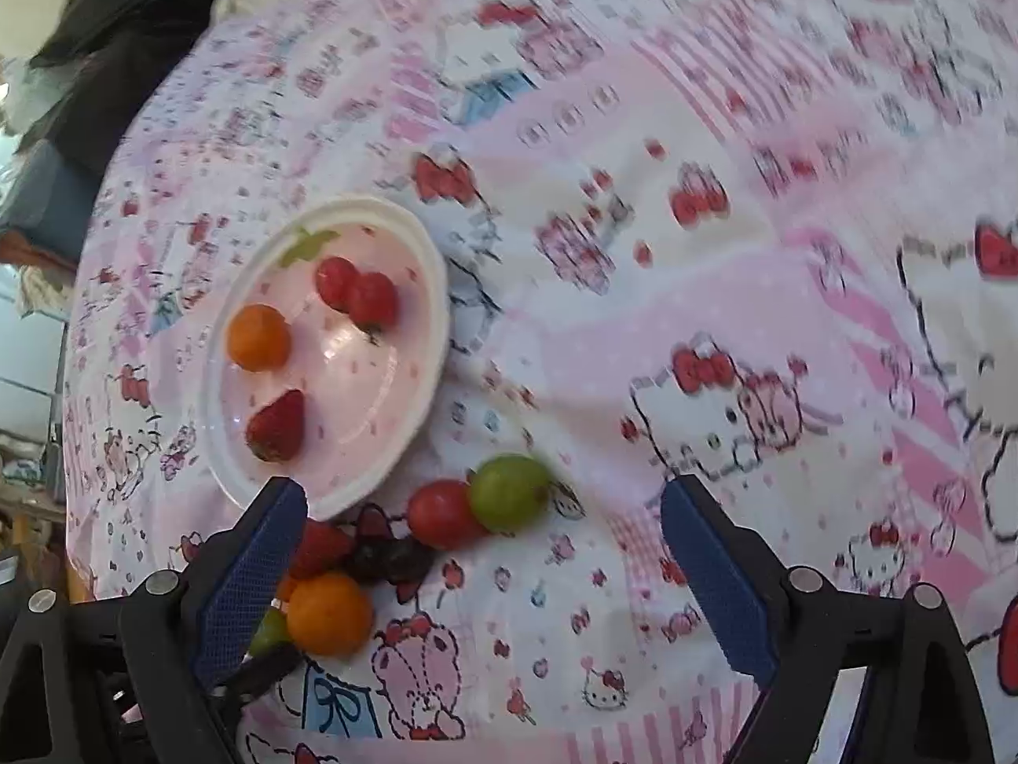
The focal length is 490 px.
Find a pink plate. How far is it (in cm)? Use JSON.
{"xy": [369, 391], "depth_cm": 26.3}
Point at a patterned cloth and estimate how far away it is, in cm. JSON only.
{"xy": [758, 151], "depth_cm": 18.0}
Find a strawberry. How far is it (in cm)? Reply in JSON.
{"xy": [273, 431], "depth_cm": 25.2}
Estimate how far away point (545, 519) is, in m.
0.192
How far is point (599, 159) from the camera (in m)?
0.223
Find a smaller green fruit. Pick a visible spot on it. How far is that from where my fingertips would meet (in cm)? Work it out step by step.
Where the fingertips would meet: pixel (487, 482), depth: about 12.9 cm
Smaller green fruit: pixel (509, 491), depth: about 18.3 cm
Ahead = object depth - fingertip depth = 18.3 - 12.9 = 5.4 cm
Right of the fingertips: about 0.9 cm
Down from the fingertips: about 1.9 cm
Total distance = sqrt(ahead^2 + right^2 + down^2) = sqrt(5.4^2 + 0.9^2 + 1.9^2) = 5.8 cm
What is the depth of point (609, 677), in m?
0.145
